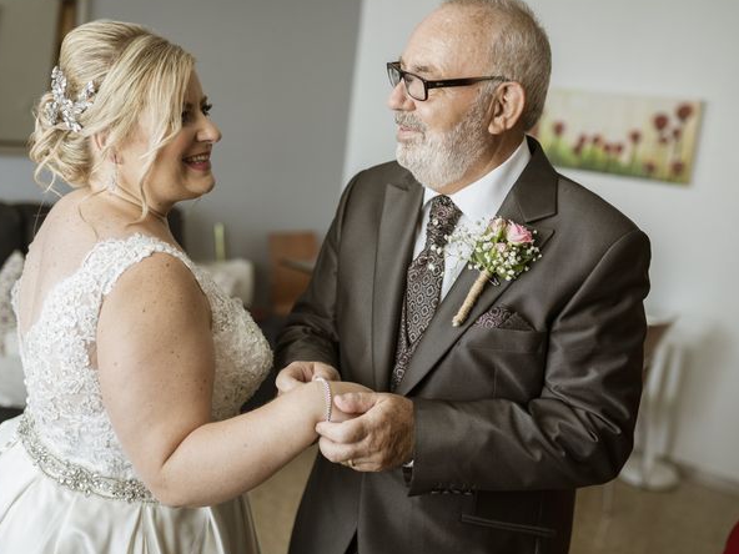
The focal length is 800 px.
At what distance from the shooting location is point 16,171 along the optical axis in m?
4.37

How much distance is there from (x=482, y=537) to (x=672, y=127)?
394cm

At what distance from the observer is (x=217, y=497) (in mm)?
1425

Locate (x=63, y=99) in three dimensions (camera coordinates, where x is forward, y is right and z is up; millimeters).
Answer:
(1625, -628, 364)

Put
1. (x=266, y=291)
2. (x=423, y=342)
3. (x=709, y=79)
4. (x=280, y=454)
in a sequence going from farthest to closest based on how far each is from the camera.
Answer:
1. (x=266, y=291)
2. (x=709, y=79)
3. (x=423, y=342)
4. (x=280, y=454)

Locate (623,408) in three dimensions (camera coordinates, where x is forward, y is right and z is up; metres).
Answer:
(1.60, 0.51, -0.26)

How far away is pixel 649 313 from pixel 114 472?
13.0 ft

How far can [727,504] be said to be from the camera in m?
4.70

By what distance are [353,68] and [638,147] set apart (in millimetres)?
2368

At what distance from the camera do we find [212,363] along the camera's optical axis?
1.47 metres

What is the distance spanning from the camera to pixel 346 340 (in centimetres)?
189

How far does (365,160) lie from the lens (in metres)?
6.35

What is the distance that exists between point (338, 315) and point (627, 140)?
148 inches

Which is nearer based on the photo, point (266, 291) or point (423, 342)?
point (423, 342)

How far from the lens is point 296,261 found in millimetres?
5668

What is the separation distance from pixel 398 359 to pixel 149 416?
602 millimetres

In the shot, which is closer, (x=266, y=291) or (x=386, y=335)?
(x=386, y=335)

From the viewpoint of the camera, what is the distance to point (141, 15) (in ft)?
15.6

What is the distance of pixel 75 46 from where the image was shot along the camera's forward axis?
5.23 feet

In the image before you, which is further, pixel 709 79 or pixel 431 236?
pixel 709 79

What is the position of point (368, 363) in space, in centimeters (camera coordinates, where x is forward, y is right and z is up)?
(180, 0, -20)

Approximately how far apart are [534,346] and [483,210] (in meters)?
0.36

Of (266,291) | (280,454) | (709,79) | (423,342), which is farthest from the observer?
(266,291)
